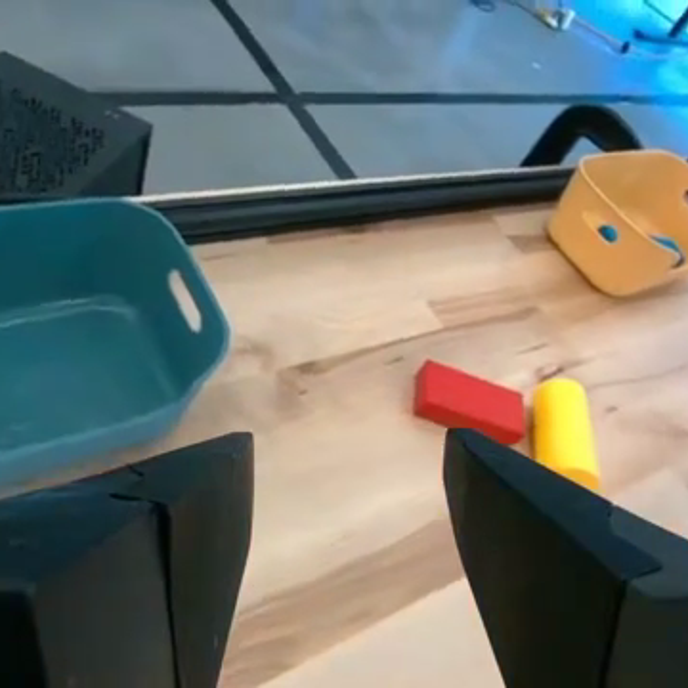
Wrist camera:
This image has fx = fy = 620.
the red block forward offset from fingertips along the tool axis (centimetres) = 21
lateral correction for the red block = right
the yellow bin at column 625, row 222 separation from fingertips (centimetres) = 41
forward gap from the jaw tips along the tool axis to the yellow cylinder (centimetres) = 20
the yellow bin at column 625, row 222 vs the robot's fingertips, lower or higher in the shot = higher
